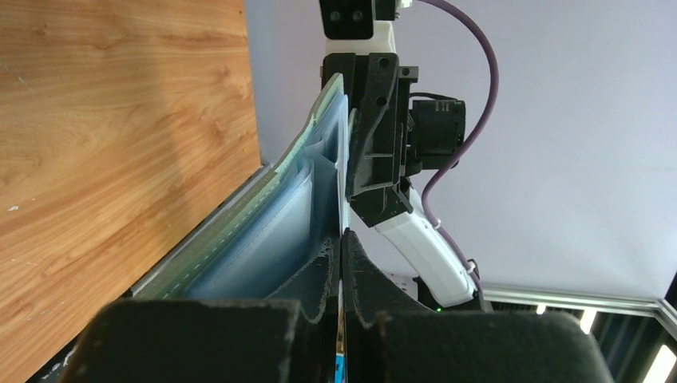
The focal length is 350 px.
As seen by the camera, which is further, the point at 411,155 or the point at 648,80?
the point at 648,80

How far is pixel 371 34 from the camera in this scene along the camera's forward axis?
0.27 m

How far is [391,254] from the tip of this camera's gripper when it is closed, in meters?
0.72

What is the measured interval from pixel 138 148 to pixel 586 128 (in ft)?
2.51

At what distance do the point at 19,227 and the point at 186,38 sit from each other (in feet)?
1.01

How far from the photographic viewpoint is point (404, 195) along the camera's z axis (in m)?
0.40

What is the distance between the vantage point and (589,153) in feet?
2.26

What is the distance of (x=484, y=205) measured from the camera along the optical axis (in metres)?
0.76

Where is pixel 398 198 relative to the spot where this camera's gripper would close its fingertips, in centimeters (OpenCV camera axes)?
(6.2, -1.4, 23.6)

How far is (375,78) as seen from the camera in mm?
251

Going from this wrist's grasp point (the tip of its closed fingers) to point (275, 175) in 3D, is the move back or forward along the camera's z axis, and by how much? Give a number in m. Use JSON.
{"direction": "back", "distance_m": 0.038}

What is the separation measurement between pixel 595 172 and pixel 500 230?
0.22 m

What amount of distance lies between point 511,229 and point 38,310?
0.80 m

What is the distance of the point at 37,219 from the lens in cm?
28.1

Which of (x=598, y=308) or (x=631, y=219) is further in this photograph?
(x=598, y=308)

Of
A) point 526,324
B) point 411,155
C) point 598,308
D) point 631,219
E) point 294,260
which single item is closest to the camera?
point 526,324

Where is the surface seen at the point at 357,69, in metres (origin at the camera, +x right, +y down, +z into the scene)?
(0.009, -0.094, 0.258)

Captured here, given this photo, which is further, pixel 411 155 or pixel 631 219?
pixel 631 219

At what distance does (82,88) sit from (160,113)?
0.11 metres

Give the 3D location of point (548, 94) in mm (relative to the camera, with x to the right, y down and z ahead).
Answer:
(390, -192, 654)

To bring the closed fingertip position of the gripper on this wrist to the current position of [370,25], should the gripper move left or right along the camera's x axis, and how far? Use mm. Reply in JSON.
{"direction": "right", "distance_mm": 22}

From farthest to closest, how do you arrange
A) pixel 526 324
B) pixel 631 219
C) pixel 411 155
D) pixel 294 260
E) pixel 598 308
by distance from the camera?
pixel 598 308
pixel 631 219
pixel 411 155
pixel 294 260
pixel 526 324

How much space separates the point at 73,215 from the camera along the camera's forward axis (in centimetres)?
31.2

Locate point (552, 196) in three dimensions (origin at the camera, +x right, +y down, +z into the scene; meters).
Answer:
(0.445, 0.004, 0.735)

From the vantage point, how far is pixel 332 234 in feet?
0.44

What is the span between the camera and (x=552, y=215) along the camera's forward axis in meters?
0.75

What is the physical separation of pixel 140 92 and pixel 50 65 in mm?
103
